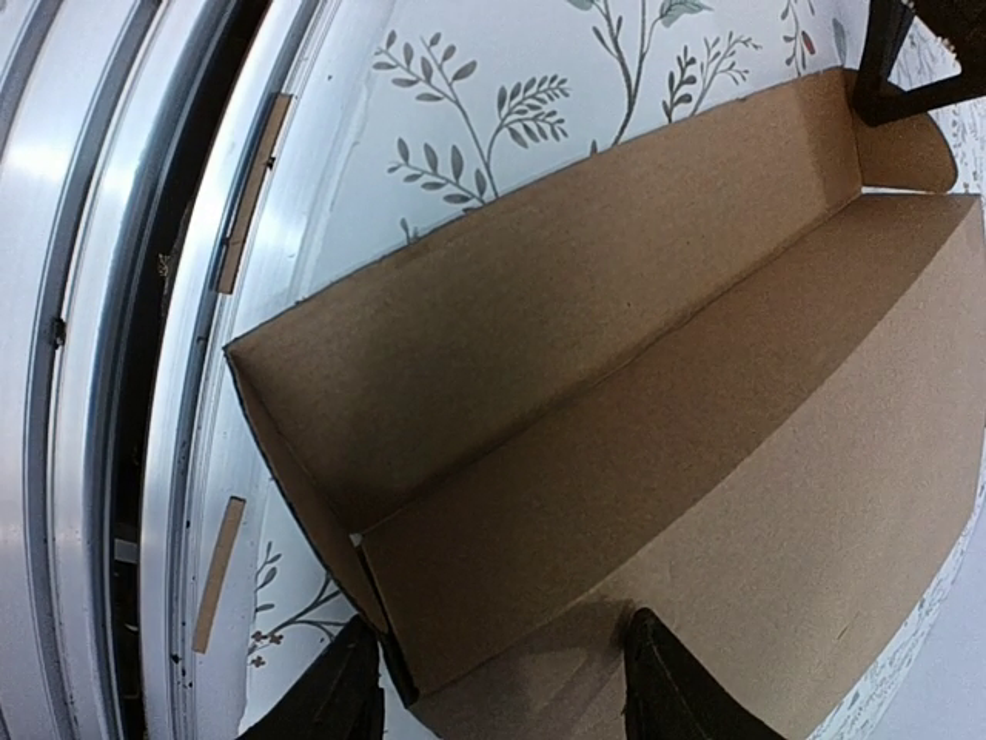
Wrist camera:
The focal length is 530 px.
Which way in the image, up or down, should the robot move the box @ (672, 381) to put it at the small tan strip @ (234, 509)?
Down

State whether the box @ (672, 381) lies to the right or left of the small tan strip as seen in the image.
Right

